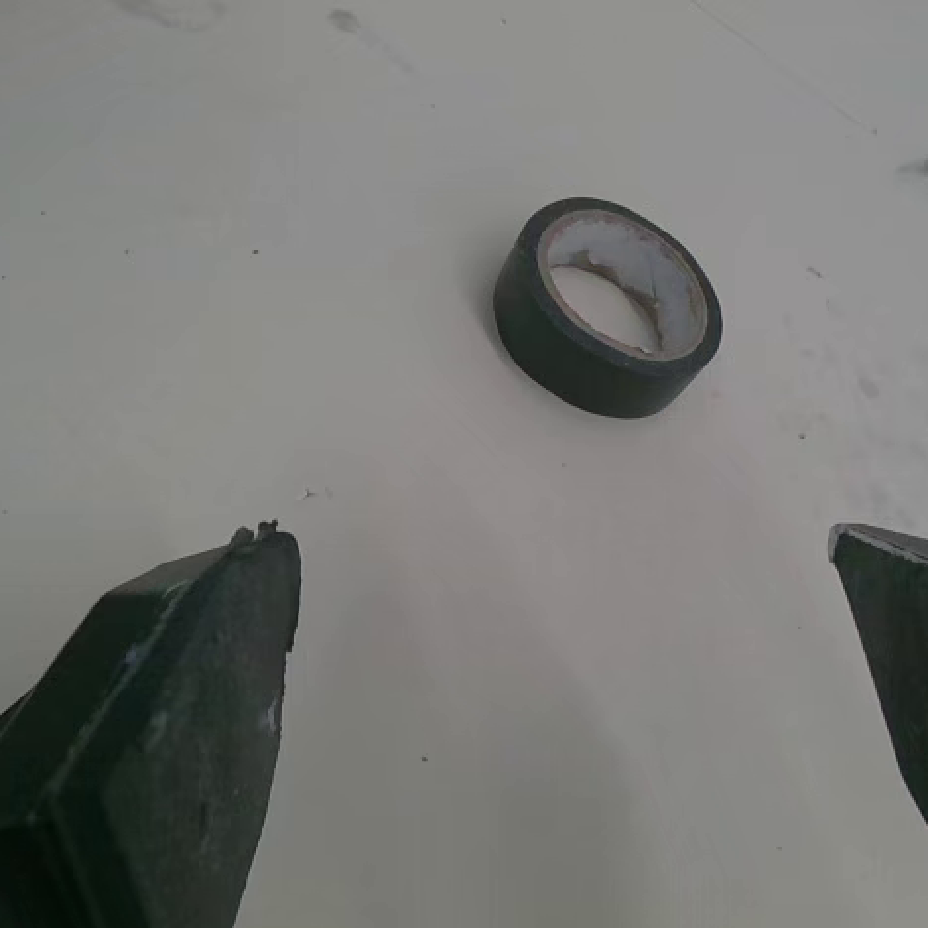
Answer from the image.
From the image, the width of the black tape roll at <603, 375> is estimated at 5.0 cm.
